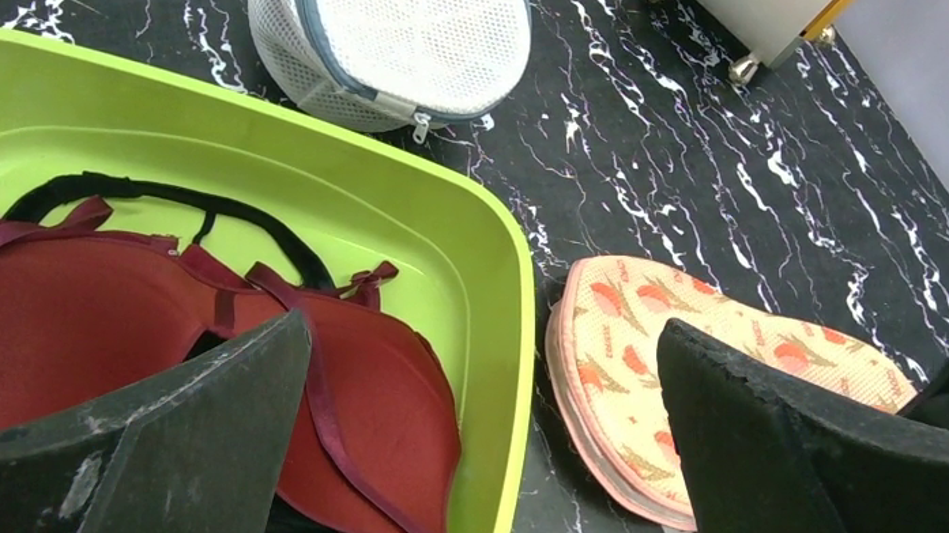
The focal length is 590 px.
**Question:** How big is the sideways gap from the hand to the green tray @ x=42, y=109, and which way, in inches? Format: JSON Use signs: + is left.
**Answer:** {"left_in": 9.9}

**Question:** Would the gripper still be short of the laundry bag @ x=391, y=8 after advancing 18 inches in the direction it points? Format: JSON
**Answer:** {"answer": false}

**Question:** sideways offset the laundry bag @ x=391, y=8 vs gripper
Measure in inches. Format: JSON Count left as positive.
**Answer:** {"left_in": 2.4}

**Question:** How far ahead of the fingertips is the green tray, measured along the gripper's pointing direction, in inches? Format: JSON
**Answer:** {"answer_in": 7.6}

